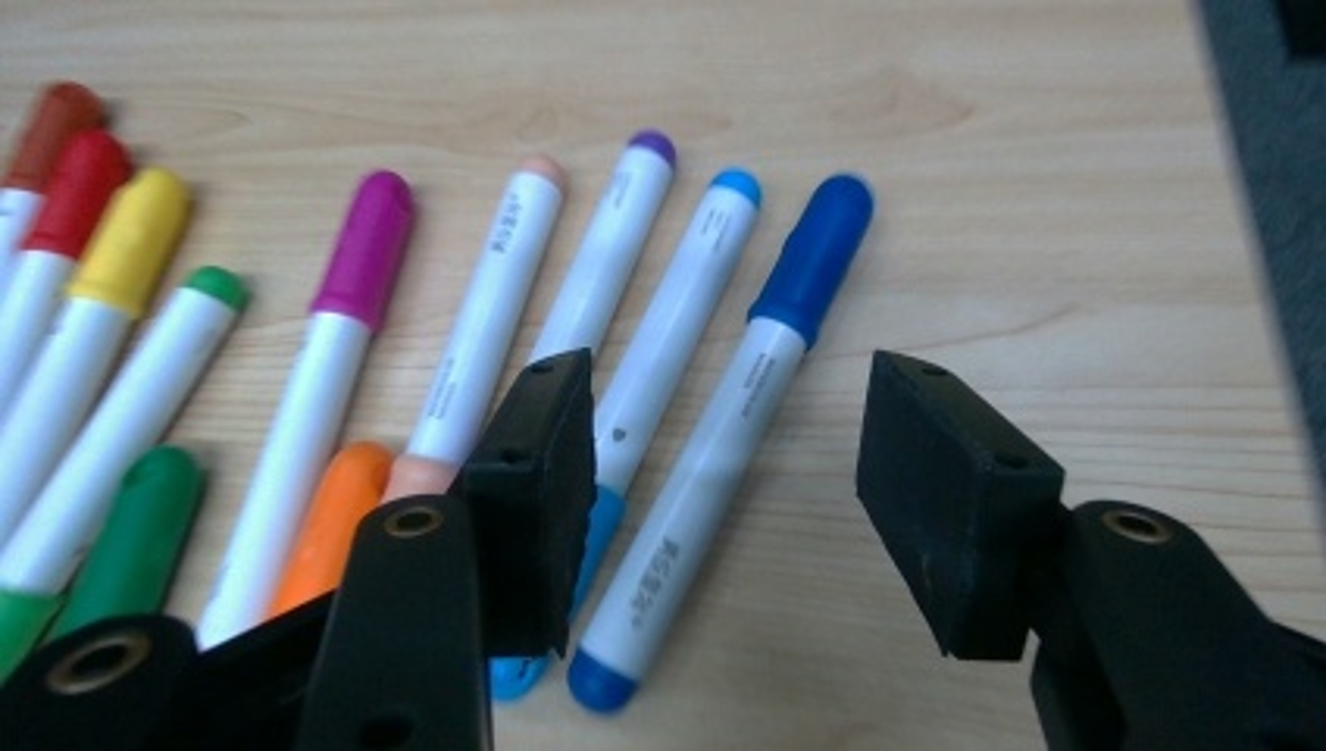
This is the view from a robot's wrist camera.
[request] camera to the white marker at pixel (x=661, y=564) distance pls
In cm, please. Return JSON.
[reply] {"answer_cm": 13.9}
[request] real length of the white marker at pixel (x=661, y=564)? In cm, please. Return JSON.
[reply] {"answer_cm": 13.4}
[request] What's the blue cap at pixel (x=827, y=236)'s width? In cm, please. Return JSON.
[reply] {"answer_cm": 1.5}
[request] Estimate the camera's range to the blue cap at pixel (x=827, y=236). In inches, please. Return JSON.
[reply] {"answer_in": 6.4}
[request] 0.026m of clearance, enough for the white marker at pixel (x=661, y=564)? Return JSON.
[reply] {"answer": true}
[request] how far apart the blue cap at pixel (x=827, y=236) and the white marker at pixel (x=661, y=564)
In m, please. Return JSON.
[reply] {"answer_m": 0.085}
